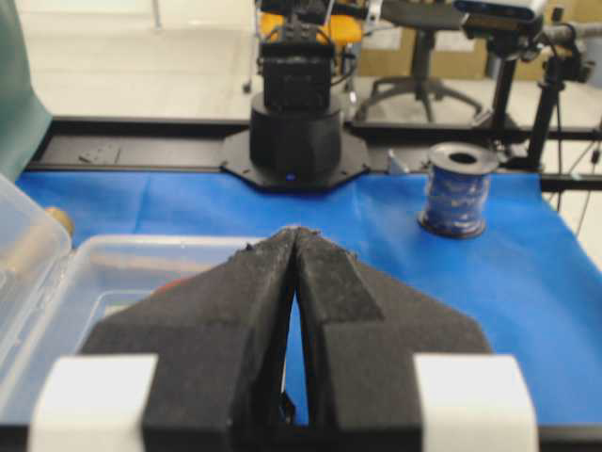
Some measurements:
How far is the surface at column 527, row 289 from me, looking through this camera?
Answer: It's 549 millimeters away.
Seen from the camera, which is farther off, the tool box at column 142, row 273 or the surface at column 441, row 395?
Answer: Looks like the tool box at column 142, row 273.
Report the depth value at the surface at column 239, row 261.
Answer: Depth: 130 millimeters.
